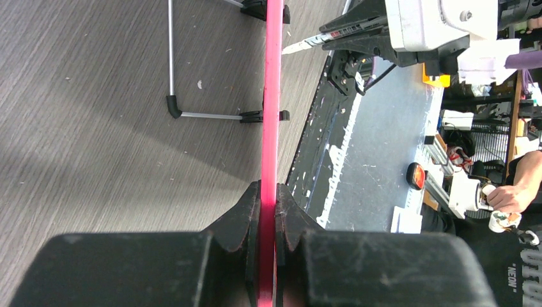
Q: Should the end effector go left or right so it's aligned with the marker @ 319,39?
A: right
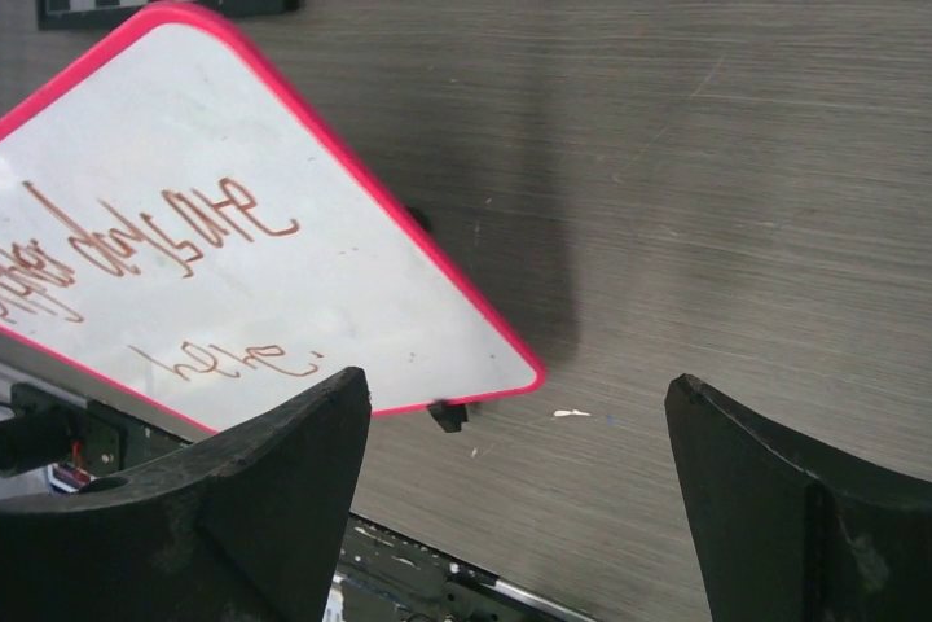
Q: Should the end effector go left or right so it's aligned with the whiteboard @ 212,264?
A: left
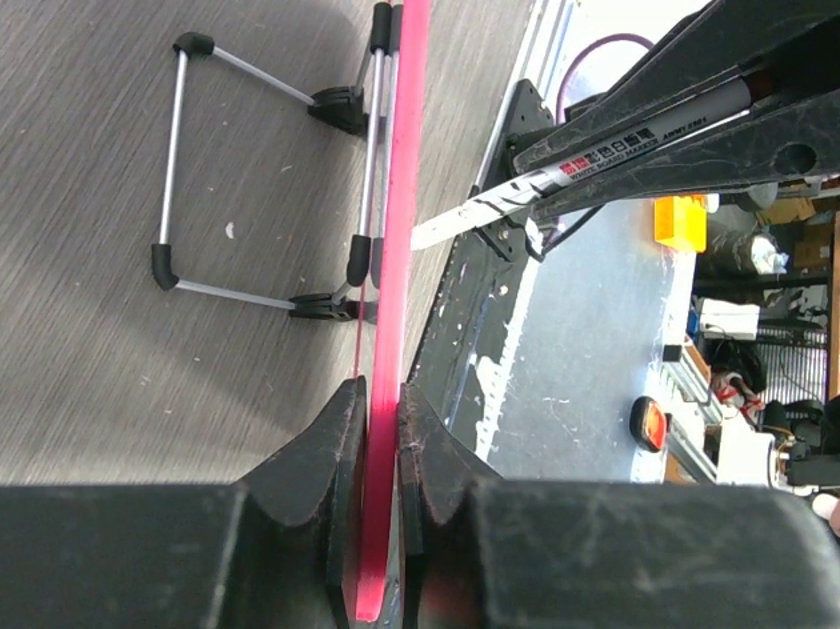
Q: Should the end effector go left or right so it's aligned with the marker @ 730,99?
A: right
